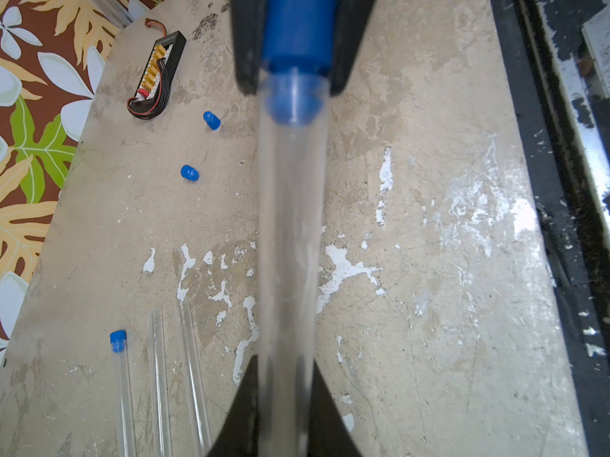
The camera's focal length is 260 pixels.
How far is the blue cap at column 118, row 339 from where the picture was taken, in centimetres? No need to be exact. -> 28 centimetres
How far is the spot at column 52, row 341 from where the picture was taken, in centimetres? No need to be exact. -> 35 centimetres
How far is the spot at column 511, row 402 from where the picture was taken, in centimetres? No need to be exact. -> 16 centimetres
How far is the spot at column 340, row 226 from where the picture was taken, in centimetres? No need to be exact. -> 23 centimetres
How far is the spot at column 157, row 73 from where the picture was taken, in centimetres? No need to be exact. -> 41 centimetres
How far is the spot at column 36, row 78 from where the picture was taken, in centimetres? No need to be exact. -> 46 centimetres
